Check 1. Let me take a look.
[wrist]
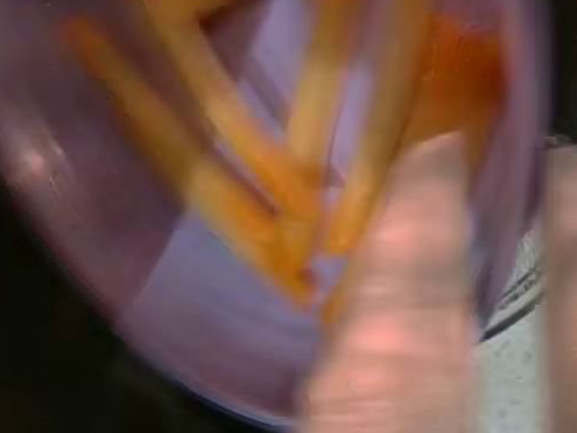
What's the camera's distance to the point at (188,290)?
19.1 cm
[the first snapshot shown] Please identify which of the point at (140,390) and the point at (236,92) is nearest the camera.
the point at (236,92)
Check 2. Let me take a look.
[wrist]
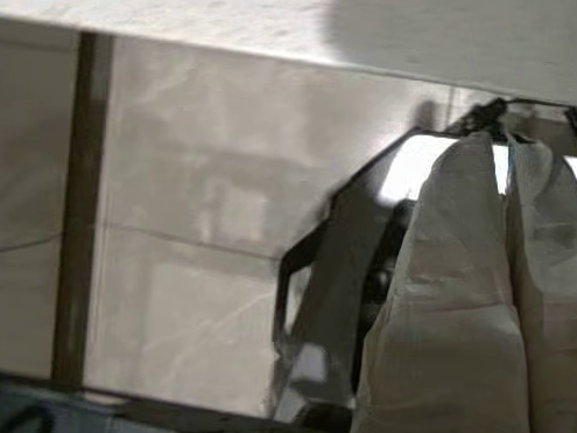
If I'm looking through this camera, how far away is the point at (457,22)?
35.9 cm
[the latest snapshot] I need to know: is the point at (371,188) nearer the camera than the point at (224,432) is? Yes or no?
no
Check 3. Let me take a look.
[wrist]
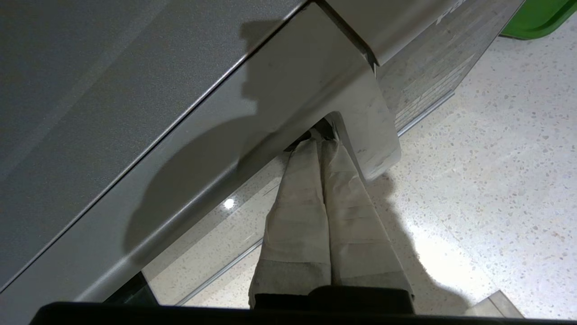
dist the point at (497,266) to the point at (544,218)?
6.6 cm
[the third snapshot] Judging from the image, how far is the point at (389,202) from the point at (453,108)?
12.5 cm
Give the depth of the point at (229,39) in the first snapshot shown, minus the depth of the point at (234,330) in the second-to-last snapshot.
-110.5 cm
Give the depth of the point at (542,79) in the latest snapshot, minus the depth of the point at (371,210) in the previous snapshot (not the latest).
-58.8 cm
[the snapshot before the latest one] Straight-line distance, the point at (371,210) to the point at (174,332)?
55.9 cm
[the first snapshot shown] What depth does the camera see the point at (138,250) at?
19.5 cm
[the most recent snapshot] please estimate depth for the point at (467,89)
31.5 cm
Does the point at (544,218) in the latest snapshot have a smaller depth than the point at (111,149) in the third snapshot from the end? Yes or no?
no
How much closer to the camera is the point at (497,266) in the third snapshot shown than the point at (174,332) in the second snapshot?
102.7 cm
